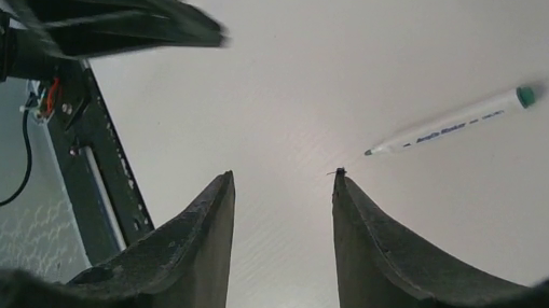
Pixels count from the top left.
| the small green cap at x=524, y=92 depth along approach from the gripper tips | 10.4 centimeters |
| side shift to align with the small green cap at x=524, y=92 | 13.8 centimeters to the right |
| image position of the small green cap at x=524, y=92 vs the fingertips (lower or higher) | higher |
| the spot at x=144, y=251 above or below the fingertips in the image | below |
